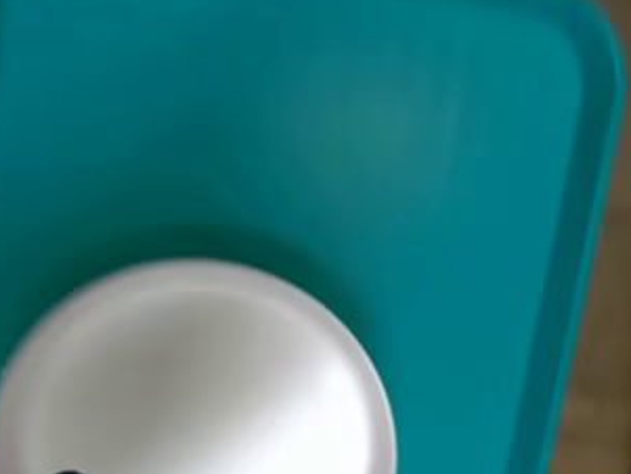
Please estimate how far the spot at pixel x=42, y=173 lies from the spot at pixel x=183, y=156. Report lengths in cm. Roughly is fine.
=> 6 cm
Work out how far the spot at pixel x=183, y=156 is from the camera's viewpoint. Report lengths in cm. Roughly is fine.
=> 32 cm
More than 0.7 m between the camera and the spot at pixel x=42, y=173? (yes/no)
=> no
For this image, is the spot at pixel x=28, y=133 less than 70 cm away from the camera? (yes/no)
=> yes
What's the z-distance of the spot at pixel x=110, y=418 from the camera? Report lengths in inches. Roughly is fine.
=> 13 in
